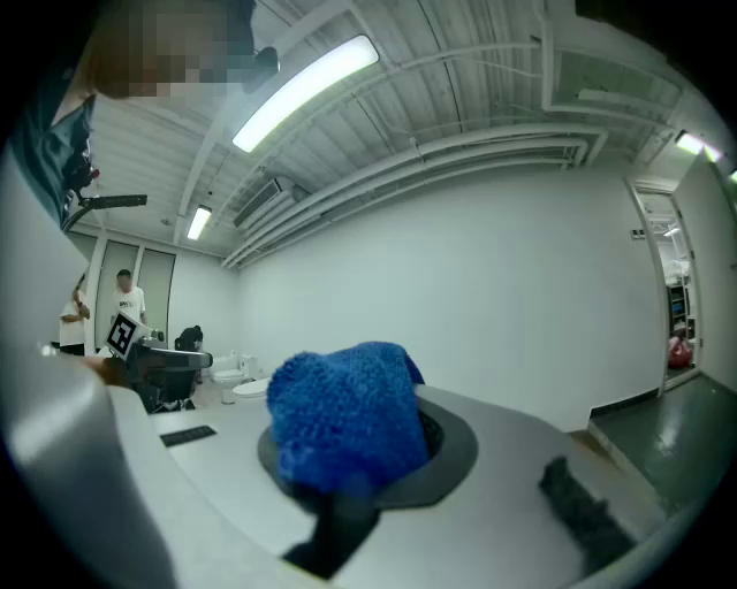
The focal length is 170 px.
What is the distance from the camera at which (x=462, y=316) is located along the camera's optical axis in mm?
1277

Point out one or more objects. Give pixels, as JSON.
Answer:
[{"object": "cloth", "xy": [343, 420]}]

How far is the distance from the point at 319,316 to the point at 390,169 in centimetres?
178.0

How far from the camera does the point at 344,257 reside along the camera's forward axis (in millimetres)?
1943

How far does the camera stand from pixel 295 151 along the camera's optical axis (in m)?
1.313

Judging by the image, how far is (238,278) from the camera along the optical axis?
3535 millimetres

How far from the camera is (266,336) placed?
2.662 m

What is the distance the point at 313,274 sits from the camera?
218.3cm

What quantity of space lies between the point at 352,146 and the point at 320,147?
31.3 centimetres

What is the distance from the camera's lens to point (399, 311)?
5.118 ft

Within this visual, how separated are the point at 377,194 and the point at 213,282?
3933 mm

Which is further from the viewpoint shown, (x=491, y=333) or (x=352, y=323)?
(x=352, y=323)

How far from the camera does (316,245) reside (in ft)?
7.264

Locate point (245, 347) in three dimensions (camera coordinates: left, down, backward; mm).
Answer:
(2701, 1064, -3088)

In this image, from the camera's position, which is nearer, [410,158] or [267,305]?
[410,158]

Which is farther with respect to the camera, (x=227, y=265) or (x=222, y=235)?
(x=227, y=265)

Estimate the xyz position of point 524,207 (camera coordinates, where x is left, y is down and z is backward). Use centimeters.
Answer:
(-124.7, -74.9, -107.1)

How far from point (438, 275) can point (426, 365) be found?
76.8 centimetres
